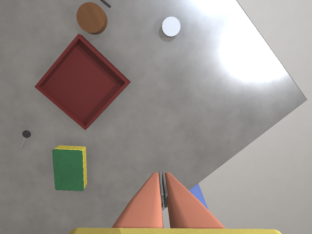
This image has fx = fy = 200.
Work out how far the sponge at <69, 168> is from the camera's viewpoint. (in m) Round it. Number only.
0.47

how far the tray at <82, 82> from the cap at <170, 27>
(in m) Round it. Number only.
0.23

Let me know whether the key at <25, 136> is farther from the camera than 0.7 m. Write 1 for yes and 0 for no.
0

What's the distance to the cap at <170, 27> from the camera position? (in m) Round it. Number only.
0.41

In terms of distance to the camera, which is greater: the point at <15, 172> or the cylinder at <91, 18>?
point at <15, 172>

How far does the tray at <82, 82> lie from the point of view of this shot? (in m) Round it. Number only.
0.45

